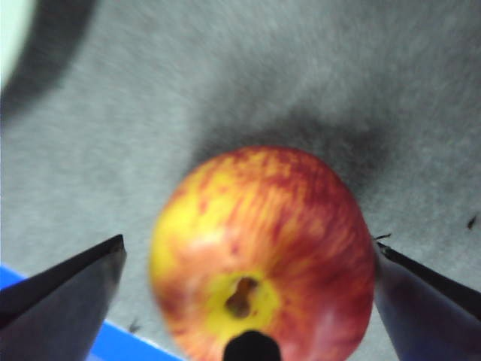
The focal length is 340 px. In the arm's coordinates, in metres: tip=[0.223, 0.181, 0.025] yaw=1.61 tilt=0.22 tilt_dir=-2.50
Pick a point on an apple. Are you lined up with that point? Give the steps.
Apple: pixel (279, 204)
Spot straight below the gripper: (246, 244)
Gap right in the image: about 0.013 m
Gap up in the image: about 0.026 m
Image right, in the arm's axes = (cos(yaw), sin(yaw)) = (cos(1.61), sin(1.61)) = (-0.039, 0.999)
Image up, in the arm's axes = (-sin(yaw), cos(yaw)) = (-0.999, -0.039)
Move = gap right * image right + gap up * image up = 0.013 * (-0.039, 0.999) + 0.026 * (-0.999, -0.039) = (-0.026, 0.012) m
New position = tip + move = (0.223, 0.181) + (-0.026, 0.012) = (0.197, 0.193) m
Distance to move = sqrt((-0.026)^2 + 0.012^2) = 0.029 m
Lined up (within 0.02 m)? 0.029 >= 0.02, so no
